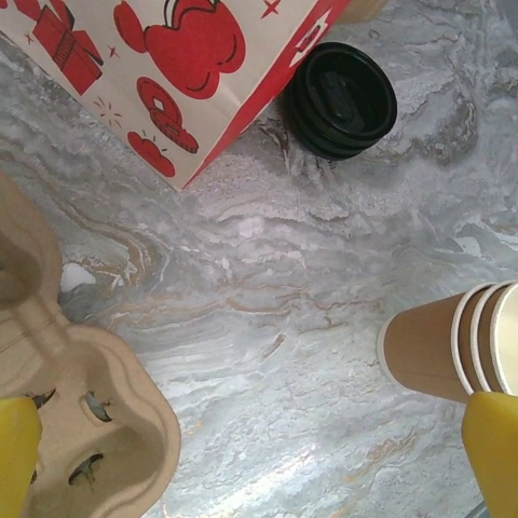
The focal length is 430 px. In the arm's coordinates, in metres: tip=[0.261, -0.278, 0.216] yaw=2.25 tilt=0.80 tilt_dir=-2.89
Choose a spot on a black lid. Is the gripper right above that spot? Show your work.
Black lid: at (340, 99)
Going straight down, the gripper lands at: (142, 394)
Gap right in the picture ~ 0.153 m
Gap up in the picture ~ 0.230 m
Picture right, in the arm's axes = (cos(yaw), sin(yaw)) = (cos(2.25), sin(2.25)) = (-0.628, 0.778)
Picture up, in the arm's axes = (-sin(yaw), cos(yaw)) = (-0.778, -0.628)
Move = gap right * picture right + gap up * picture up = 0.153 * (-0.628, 0.778) + 0.230 * (-0.778, -0.628) = (-0.275, -0.025) m
Goal = tip + move = (0.261, -0.278) + (-0.275, -0.025) = (-0.014, -0.303) m
Distance to move = sqrt((-0.275)**2 + (-0.025)**2) = 0.276 m
Lined up (within 0.02 m)? 0.276 >= 0.02, so no
